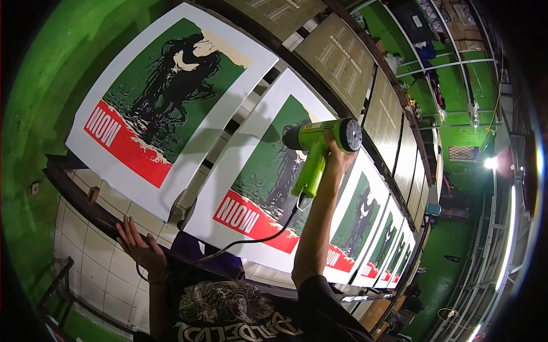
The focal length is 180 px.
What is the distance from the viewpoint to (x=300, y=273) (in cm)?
38.4

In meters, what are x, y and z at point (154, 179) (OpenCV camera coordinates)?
(-0.296, 0.009, 0.391)

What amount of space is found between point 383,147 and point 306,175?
84.2 centimetres

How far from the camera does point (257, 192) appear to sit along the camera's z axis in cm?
53.2

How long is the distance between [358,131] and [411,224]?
6.454 ft

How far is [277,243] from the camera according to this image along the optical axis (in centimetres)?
58.2

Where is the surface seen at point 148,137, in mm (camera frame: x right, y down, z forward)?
(-312, -101, 374)

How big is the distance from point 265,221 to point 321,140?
1.036 ft

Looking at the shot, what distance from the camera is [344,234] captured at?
74.4 cm

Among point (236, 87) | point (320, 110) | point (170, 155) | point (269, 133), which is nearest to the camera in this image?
point (170, 155)

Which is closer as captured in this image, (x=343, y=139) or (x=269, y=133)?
(x=343, y=139)

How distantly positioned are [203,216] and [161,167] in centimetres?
18.1

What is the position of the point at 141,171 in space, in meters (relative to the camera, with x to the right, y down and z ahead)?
(-0.329, -0.013, 0.371)

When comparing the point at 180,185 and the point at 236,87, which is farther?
the point at 236,87

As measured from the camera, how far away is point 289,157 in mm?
568

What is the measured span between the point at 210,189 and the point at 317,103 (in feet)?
1.612

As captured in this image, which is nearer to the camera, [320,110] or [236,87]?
[236,87]

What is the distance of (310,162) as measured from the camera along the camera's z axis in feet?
1.146

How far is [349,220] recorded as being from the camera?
0.752 metres

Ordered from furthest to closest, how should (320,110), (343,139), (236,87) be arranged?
(320,110) > (236,87) > (343,139)

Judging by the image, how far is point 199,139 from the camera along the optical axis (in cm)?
43.6

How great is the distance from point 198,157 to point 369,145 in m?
0.883

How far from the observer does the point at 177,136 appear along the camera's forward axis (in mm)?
409
